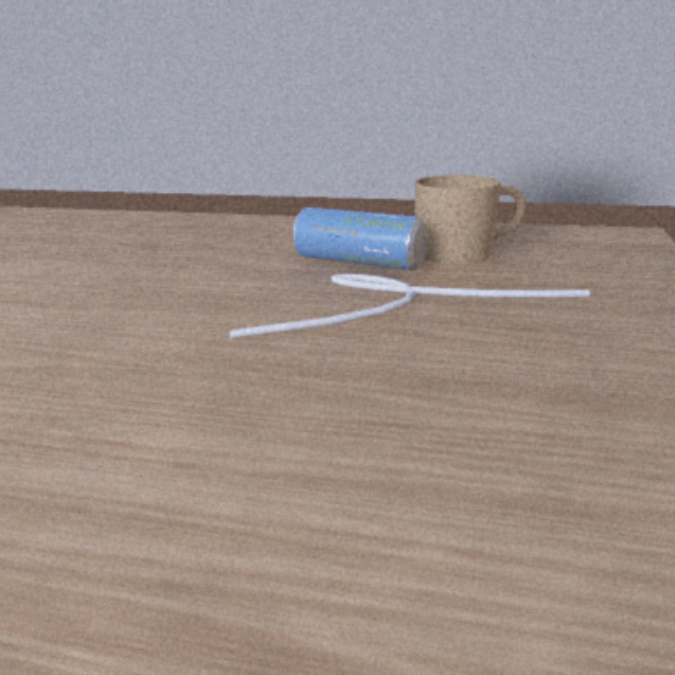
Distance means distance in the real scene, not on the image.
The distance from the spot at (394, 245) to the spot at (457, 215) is 76 millimetres.
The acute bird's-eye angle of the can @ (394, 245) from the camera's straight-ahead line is 64 deg.
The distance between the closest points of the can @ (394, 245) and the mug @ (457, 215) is 7 millimetres.
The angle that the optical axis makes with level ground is 22 deg.
